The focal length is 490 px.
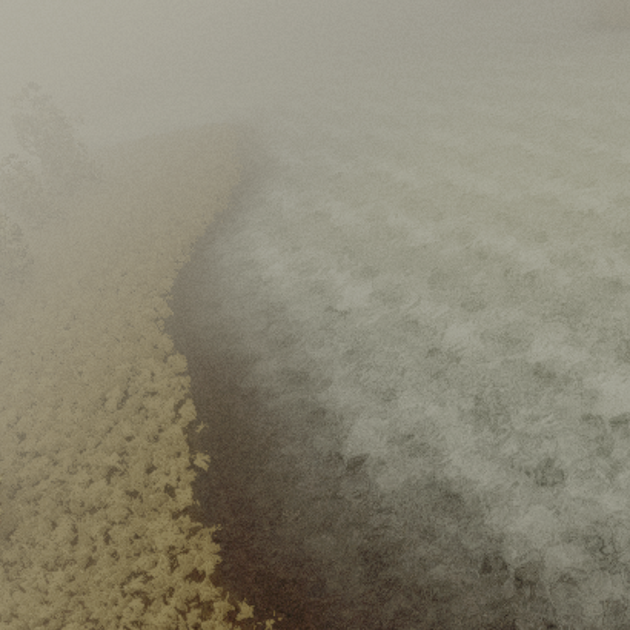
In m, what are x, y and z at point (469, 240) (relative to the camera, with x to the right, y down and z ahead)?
(6.92, -3.33, 21.75)

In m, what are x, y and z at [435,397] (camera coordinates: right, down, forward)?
(3.74, 2.54, 15.06)

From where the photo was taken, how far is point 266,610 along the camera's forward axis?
11252 mm

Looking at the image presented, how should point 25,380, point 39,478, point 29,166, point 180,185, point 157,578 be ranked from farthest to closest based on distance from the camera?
point 29,166 > point 180,185 > point 25,380 > point 39,478 > point 157,578

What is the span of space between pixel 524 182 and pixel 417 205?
219 inches

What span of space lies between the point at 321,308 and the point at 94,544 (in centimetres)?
1120

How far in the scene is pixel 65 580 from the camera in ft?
42.6

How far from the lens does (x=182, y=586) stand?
1198 cm

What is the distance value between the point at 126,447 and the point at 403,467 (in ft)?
29.8

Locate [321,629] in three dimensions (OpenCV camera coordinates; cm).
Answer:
(16, 682, 1066)

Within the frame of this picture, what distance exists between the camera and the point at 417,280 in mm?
20209

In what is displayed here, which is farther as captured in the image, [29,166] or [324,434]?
[29,166]

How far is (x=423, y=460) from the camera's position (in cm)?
1339

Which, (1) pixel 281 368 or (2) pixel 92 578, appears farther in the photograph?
(1) pixel 281 368

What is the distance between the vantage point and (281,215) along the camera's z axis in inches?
1108

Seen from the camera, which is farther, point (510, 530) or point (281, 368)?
point (281, 368)

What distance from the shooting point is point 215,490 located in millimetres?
14227

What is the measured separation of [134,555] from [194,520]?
1.71 metres

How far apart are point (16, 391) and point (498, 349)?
18.4 metres

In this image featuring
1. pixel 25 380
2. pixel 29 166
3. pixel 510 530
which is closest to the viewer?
pixel 510 530
